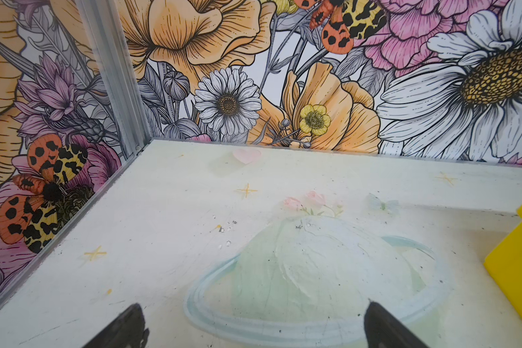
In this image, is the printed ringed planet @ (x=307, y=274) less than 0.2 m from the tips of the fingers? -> yes
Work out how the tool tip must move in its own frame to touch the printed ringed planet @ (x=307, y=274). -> right: 0.056 m, then down: 0.093 m, then forward: 0.113 m
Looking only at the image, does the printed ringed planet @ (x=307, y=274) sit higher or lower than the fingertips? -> higher
